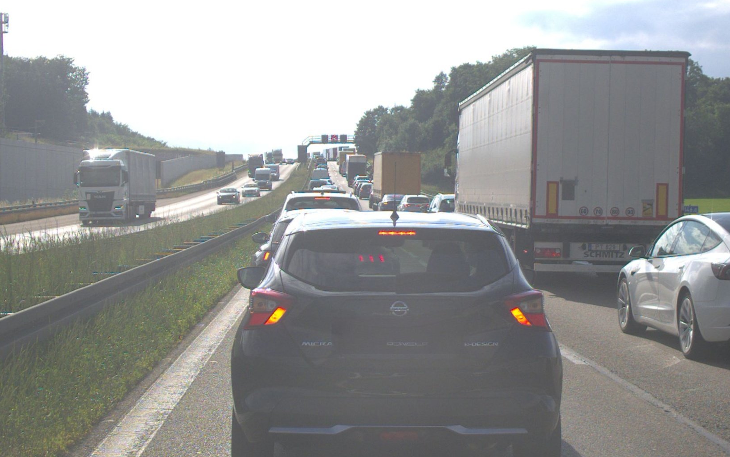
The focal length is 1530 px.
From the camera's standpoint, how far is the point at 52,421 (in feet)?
31.1

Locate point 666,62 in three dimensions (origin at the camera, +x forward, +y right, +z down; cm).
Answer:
(2506, 495, -270)

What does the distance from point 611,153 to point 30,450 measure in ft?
57.8

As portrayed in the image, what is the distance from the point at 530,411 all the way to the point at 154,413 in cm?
418

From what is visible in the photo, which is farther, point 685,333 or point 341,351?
point 685,333

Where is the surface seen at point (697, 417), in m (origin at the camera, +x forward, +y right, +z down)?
(11.02, 2.39, 1.35)

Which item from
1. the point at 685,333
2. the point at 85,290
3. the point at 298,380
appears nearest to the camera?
the point at 298,380

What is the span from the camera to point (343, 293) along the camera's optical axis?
293 inches

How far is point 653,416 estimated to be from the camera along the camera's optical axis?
36.4 feet

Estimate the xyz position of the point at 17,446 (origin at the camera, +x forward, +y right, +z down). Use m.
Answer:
(8.42, -1.92, 1.20)

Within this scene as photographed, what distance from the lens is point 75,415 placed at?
9982 mm

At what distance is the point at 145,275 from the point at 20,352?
22.1 feet

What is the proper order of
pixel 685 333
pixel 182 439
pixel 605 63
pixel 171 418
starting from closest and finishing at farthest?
pixel 182 439, pixel 171 418, pixel 685 333, pixel 605 63

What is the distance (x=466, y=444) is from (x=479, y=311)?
0.65 m

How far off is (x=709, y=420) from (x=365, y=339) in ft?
14.4

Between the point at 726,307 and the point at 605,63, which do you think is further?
the point at 605,63

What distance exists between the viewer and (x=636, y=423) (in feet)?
35.1

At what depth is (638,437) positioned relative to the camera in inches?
398

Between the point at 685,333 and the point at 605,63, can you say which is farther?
the point at 605,63

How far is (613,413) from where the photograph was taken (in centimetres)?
1119

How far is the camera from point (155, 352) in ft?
46.6

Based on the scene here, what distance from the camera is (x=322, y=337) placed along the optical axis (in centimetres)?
751

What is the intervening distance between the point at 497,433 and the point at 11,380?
2994mm
